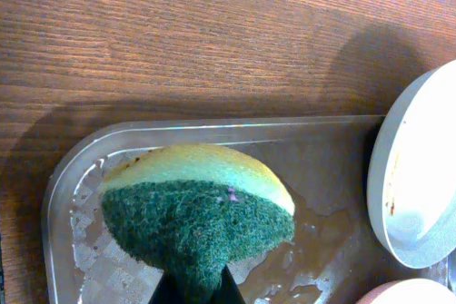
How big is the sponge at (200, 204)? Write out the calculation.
Physical span ≈ 4.8 cm
Edges: (132, 256), (259, 161)
Span in pixels = sqrt((259 - 132)^2 + (256 - 161)^2) = 159 px
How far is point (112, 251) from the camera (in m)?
0.168
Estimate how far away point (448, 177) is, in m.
0.310
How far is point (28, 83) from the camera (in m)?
0.146
